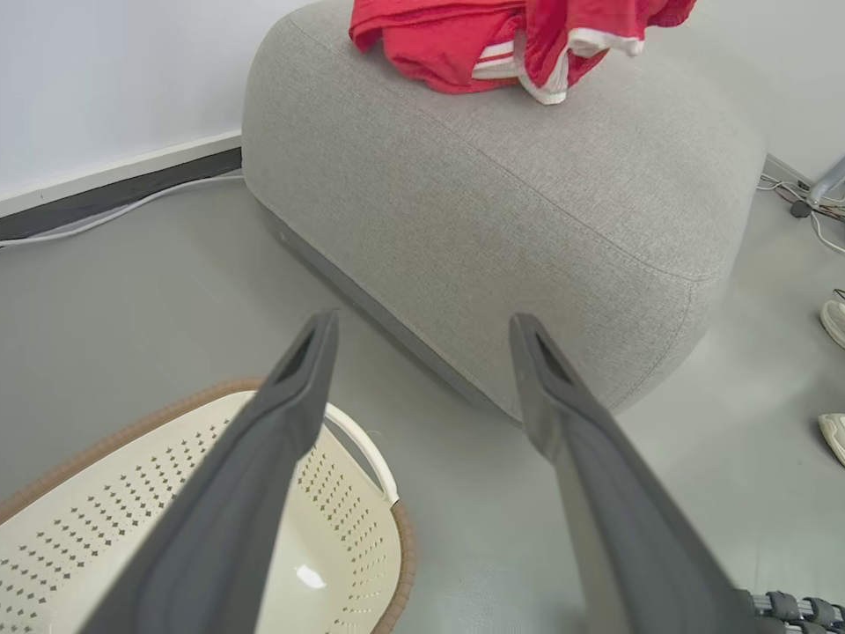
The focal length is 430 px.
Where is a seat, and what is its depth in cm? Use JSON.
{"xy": [515, 211], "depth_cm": 33.5}
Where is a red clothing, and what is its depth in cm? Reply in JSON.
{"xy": [496, 40], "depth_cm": 34.2}
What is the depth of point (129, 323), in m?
0.47
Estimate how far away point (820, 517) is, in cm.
56.1
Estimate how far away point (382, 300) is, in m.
0.46
